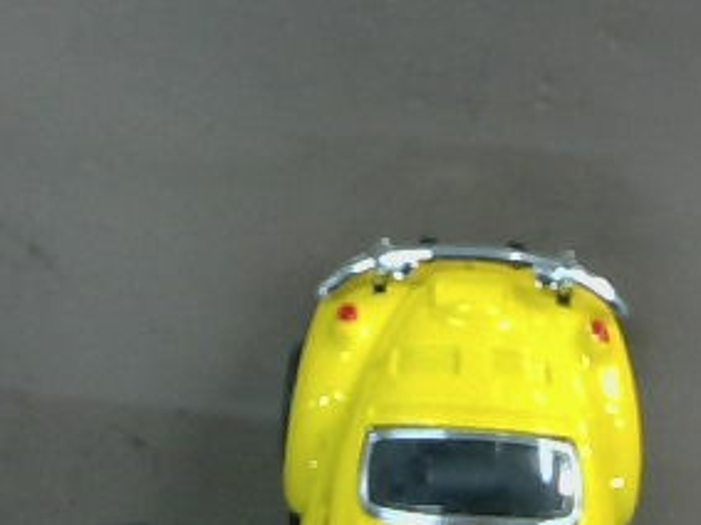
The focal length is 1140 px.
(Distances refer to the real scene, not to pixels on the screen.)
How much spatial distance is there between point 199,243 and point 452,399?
46mm

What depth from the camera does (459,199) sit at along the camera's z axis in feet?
0.535

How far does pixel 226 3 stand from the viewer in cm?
15.8

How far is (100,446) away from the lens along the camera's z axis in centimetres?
17.5

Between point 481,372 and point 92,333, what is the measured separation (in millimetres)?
60

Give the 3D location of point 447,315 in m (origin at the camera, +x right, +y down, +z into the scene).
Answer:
(0.012, 0.007, 0.148)

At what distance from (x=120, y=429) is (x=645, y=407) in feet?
0.253

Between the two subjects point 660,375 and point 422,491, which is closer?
point 422,491

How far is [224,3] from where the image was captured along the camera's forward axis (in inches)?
6.22

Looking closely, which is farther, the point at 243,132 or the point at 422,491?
the point at 243,132

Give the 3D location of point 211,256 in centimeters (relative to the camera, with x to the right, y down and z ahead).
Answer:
(-2.0, -0.1, 16.7)

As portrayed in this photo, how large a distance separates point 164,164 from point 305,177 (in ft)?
0.066

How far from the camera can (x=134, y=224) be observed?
167 mm

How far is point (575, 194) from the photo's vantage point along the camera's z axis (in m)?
0.162

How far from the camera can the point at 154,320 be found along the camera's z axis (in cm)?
17.0

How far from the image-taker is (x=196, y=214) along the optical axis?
0.166 meters

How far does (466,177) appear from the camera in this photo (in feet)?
0.532

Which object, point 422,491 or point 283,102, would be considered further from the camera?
point 283,102

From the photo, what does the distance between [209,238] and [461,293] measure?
39 mm

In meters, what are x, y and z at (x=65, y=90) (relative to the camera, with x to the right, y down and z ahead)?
(-0.040, -0.024, 0.162)
